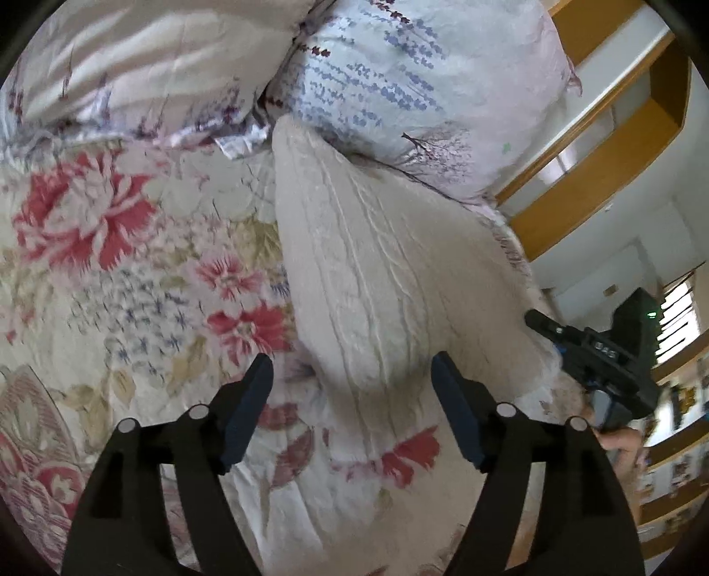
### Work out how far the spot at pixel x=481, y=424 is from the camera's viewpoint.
The distance from the camera to the spot at pixel x=481, y=424 is 6.9 cm.

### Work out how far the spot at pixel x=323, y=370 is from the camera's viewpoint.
The distance from the camera to the spot at pixel x=323, y=370 is 12.4 cm.

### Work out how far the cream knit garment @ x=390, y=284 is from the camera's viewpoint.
The distance from the camera to the cream knit garment @ x=390, y=284 is 13.3 cm.

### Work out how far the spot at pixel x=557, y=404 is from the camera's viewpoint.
The distance from the camera to the spot at pixel x=557, y=404 is 30.3 cm.

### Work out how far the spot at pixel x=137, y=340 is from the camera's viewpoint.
The distance from the camera to the spot at pixel x=137, y=340 is 9.8 cm.

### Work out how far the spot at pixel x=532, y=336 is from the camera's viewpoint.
The distance from the camera to the spot at pixel x=532, y=336 is 22.4 cm.

